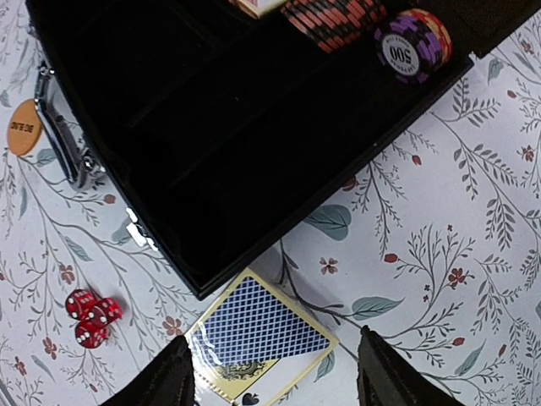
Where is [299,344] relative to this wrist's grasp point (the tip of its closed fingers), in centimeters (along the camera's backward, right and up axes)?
(-4.4, 1.3, -2.2)

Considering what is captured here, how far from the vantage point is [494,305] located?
0.499 ft

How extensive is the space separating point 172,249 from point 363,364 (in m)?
0.097

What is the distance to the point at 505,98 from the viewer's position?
0.159 metres

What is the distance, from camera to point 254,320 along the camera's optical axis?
13.9cm

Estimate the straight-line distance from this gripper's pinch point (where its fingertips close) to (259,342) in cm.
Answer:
5.0

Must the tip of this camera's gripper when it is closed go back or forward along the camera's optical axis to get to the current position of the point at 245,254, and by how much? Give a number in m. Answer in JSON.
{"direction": "forward", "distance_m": 0.035}

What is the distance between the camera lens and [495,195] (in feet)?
0.513

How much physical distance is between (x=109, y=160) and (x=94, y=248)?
70mm

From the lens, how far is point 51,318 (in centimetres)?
16.4

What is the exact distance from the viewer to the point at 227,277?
0.420ft

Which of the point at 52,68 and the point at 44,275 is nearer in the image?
the point at 52,68

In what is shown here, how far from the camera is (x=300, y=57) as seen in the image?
0.145 meters

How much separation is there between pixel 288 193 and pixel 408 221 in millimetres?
74

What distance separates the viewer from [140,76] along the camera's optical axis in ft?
0.535

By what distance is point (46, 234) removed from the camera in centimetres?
16.7

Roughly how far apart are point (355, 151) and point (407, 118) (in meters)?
0.032

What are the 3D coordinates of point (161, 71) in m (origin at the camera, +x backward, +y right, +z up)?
(-0.163, -0.070, 0.083)

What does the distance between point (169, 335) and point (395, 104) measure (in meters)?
0.197

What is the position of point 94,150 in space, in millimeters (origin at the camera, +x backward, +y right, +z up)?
(-133, -95, 27)

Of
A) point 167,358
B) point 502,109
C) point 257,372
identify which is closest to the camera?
point 167,358

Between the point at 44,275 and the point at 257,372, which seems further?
the point at 44,275

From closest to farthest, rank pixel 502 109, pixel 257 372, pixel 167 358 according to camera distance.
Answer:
pixel 167 358 < pixel 257 372 < pixel 502 109

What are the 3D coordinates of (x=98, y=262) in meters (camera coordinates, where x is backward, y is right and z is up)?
(-0.165, -0.115, -0.040)

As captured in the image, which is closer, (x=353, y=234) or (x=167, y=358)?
(x=167, y=358)

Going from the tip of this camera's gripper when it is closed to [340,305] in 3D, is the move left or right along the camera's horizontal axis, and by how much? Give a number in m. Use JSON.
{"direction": "right", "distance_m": 0.038}

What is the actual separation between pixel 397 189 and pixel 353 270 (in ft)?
0.178
